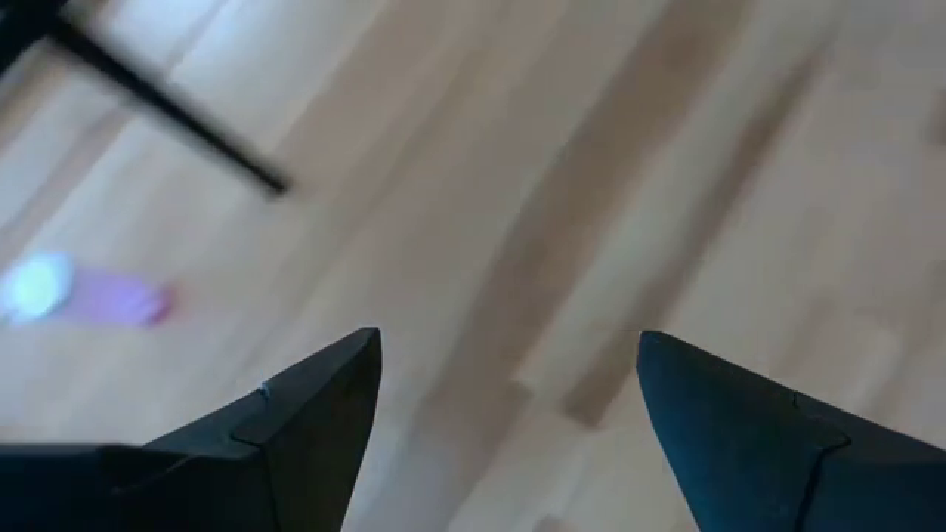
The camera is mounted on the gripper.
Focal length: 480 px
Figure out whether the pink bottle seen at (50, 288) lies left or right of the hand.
Left, no doubt.
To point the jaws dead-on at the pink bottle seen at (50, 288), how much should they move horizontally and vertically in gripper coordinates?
Move the gripper 9.7 inches left and 1.7 inches down.
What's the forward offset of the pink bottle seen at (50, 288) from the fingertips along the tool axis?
5.7 inches forward.
